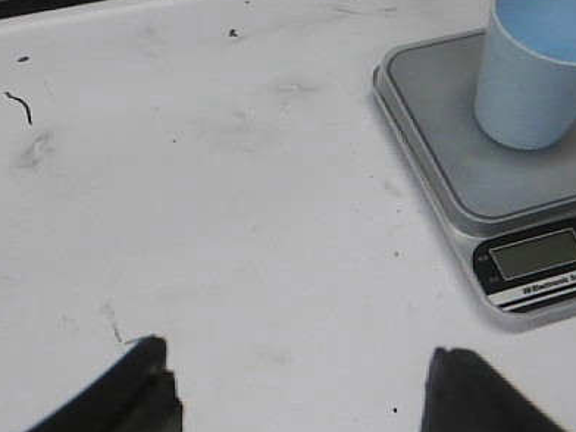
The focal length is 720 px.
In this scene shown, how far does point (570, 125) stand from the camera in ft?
1.448

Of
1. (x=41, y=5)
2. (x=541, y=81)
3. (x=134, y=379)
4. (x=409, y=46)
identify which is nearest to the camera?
(x=134, y=379)

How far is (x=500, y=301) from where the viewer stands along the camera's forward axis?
1.285ft

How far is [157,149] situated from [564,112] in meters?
0.250

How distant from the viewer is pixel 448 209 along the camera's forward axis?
1.368 ft

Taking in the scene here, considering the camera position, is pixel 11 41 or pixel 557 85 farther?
pixel 11 41

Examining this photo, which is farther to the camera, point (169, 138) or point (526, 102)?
point (169, 138)

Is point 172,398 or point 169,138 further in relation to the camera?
point 169,138

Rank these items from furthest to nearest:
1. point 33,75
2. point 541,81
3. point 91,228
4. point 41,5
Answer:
point 41,5, point 33,75, point 91,228, point 541,81

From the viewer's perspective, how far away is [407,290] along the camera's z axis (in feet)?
1.370

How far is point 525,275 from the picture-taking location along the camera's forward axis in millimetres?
401

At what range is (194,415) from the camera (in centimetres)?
37.4

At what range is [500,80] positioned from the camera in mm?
389

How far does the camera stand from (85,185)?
0.455m

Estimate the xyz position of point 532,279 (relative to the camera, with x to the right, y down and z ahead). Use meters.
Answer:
(0.137, 0.036, 0.399)

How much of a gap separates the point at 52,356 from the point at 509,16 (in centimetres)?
31.3

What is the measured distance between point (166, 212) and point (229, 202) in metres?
0.039

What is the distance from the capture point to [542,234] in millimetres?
415

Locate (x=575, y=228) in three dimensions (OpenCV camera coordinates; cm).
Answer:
(16.8, 0.7, 41.8)

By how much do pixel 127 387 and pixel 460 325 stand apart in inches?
12.98

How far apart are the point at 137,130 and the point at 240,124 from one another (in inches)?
2.66

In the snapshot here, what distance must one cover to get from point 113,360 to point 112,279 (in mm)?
49

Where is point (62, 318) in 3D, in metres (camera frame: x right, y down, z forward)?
(-0.124, 0.056, 0.404)
